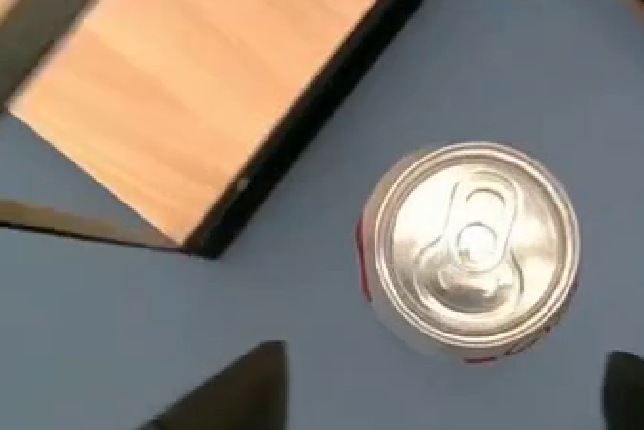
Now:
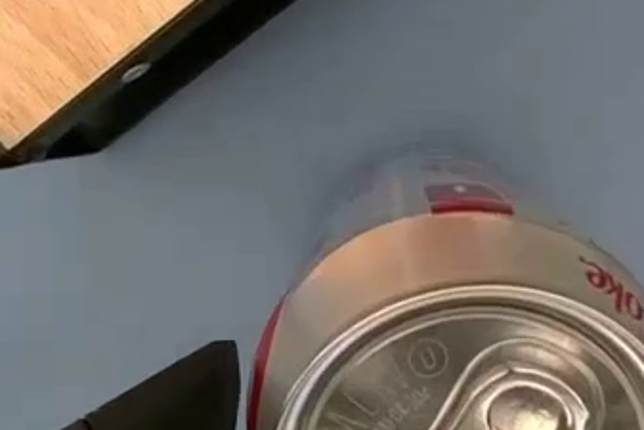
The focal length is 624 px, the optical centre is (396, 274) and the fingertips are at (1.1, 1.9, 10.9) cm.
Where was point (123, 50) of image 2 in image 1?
[237, 168]
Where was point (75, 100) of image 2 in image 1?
[214, 207]
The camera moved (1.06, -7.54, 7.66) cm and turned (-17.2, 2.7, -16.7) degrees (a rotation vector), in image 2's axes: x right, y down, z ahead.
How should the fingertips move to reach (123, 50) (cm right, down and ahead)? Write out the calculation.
Match in image 1: (237, 168)
Lens distortion: small
Without the rotation = (237, 168) rotated by (17.2, -2.7, 16.7) degrees = (257, -96)
Shift in y = -96 − 50 = -146 px
Pixels from centre = -96 − 274 = -370 px
Depth = (focal length × move down − pixels from centre × move ahead) ÷ shift = (624 × (-7.54) − (-370) × 7.66) ÷ (-146) = (-4704.96 − (-2834.2)) ÷ (-146) = -1870.76 ÷ (-146) = 12.8 cm
Right of the camera = (x − centre x) × depth ÷ focal length = (123 − 396) × 12.8 ÷ 624 = -5.6 cm
Down from the camera = (y − centre y) × depth ÷ focal length = (50 − 274) × 12.8 ÷ 624 = -4.6 cm
From the fingertips = (right, down, depth) − fingertips = (-5.6, -4.6, 12.8) − (1.1, 1.9, 10.9) = (-6.7, -6.5, 1.9) cm
Between the fingers? no
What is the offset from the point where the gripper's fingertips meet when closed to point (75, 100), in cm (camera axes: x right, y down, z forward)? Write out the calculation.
Match in image 1: (214, 207)
Lens distortion: small
Without the rotation = (214, 207) rotated by (17.2, -2.7, 16.7) degrees = (222, -57)
Shift in y = -57 − 100 = -157 px
Pixels from centre = -57 − 274 = -331 px
Depth = (focal length × move down − pixels from centre × move ahead) ÷ shift = (624 × (-7.54) − (-331) × 7.66) ÷ (-157) = (-4704.96 − (-2535.46)) ÷ (-157) = -2169.5 ÷ (-157) = 13.8 cm
Right of the camera = (x − centre x) × depth ÷ focal length = (75 − 396) × 13.8 ÷ 624 = -7.1 cm
Down from the camera = (y − centre y) × depth ÷ focal length = (100 − 274) × 13.8 ÷ 624 = -3.8 cm
From the fingertips = (right, down, depth) − fingertips = (-7.1, -3.8, 13.8) − (1.1, 1.9, 10.9) = (-8.2, -5.7, 2.9) cm
Between the fingers? no
